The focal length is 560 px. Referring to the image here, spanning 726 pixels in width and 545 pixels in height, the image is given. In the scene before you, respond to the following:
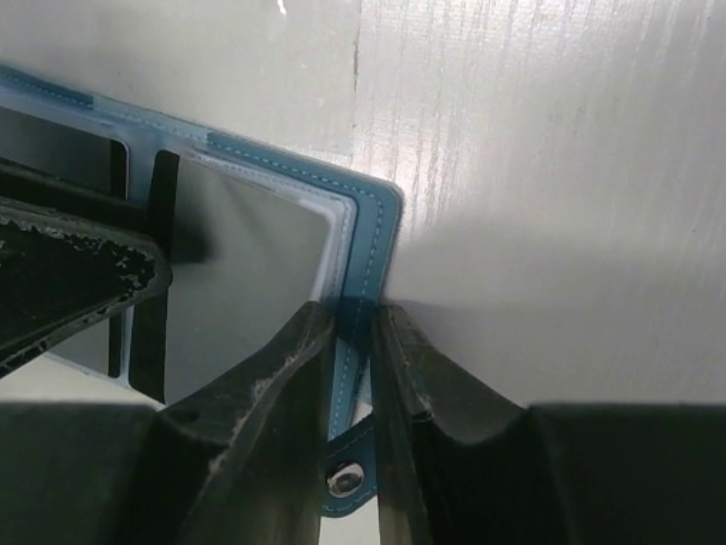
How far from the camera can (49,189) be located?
15.1cm

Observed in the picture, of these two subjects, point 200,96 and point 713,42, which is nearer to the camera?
point 713,42

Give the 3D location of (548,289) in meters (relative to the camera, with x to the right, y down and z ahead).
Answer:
(0.043, 0.004, 0.131)

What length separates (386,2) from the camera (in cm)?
12.4

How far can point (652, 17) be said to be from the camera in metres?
0.10

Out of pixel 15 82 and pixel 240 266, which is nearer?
pixel 240 266

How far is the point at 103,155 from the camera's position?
0.16 meters

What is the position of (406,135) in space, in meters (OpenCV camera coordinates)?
(0.010, -0.033, 0.132)

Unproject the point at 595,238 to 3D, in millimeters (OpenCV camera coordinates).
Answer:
(51, -8, 122)

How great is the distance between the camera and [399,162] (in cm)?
13.5

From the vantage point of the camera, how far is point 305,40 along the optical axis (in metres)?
0.14

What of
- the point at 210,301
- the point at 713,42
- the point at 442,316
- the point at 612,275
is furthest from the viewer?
the point at 210,301

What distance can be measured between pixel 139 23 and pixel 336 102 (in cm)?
6.5

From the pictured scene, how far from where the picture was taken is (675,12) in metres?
0.10

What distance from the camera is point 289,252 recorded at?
0.15 m

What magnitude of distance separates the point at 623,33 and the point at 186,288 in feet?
0.43

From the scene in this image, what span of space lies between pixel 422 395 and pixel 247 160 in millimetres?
87

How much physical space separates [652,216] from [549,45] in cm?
4.2

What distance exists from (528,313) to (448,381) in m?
0.05

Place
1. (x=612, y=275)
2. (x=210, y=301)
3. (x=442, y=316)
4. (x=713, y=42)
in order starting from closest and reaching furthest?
(x=713, y=42)
(x=612, y=275)
(x=442, y=316)
(x=210, y=301)

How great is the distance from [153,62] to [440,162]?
0.09 metres

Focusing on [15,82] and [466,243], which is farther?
[15,82]

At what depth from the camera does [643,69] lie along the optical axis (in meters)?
0.11
